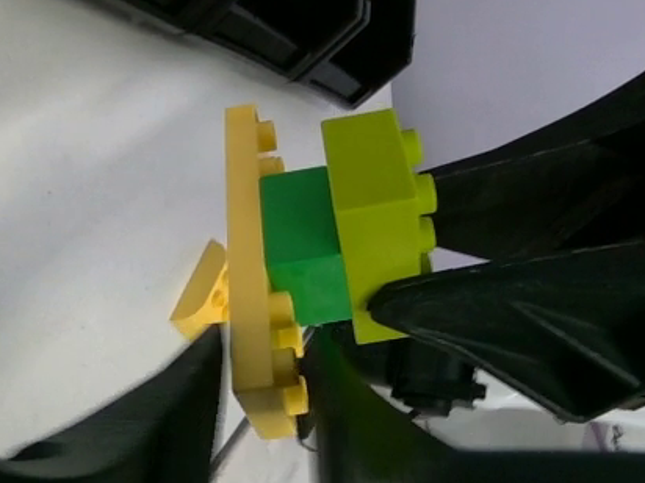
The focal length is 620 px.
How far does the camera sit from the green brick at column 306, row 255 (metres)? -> 0.143 m
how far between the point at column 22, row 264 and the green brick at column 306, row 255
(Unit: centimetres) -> 17.7 cm
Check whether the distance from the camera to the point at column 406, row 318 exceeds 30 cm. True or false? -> false
